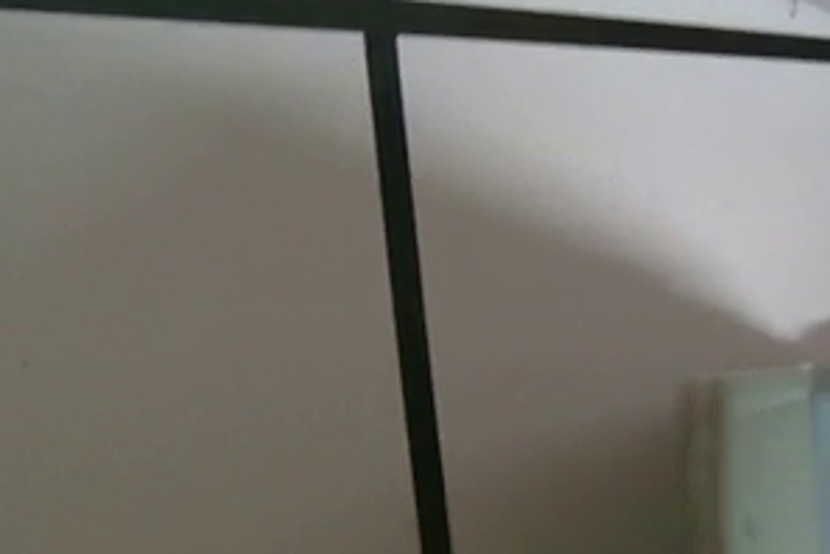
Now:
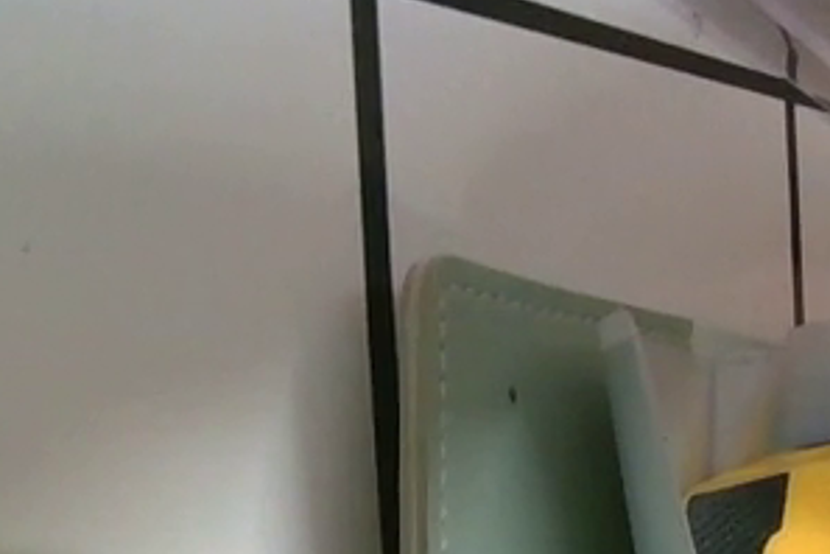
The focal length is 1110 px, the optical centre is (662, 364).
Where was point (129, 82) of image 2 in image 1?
[122, 182]
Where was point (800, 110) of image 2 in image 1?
out of view
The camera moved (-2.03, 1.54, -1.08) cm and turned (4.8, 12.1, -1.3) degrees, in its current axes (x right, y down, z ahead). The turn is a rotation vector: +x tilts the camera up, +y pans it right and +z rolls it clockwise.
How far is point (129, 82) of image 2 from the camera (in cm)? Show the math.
In image 1: (122, 182)
Lens distortion: small
Without the rotation = (122, 182) rotated by (-4.8, -12.1, 1.3) degrees = (-194, 241)
Disparity in x = -194 − 129 = -323 px
Pixels from centre = -194 − 662 = -856 px
Depth = (focal length × move right − pixels from centre × move ahead) / disparity = (1110 × (-2.03) − (-856) × (-1.08)) / (-323) = (-2253.3 − 924.48) / (-323) = -3177.78 / (-323) = 9.8 cm
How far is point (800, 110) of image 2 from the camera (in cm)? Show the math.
In image 1: out of view, so can't triangulate
Depth by eye ≈ 20.6 cm
